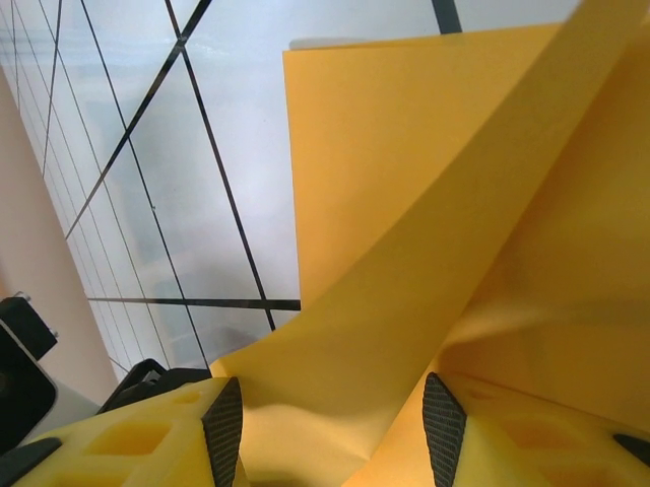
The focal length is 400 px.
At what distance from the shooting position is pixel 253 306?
0.16m

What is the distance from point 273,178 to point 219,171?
0.04 metres

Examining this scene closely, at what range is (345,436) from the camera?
0.11 metres

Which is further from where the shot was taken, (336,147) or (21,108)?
(21,108)

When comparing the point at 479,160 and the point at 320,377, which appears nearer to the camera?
the point at 479,160

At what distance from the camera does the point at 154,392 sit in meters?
0.15

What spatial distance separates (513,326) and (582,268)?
0.058 feet

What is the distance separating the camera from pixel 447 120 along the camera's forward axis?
0.240 feet

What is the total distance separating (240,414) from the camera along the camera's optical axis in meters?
0.09

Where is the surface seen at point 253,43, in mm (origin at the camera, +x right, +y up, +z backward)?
(-20, 57, -111)

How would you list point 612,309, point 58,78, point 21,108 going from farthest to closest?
1. point 21,108
2. point 58,78
3. point 612,309

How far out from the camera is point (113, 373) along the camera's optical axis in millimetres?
668

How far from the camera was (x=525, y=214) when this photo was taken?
6.8 cm

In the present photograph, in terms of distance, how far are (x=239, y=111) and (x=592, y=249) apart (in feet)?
0.34

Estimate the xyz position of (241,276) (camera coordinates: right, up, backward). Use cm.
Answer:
(-3.4, -1.2, -16.2)

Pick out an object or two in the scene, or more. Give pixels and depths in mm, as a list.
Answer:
- paper [406, 203]: 86 mm

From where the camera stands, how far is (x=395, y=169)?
0.282 ft
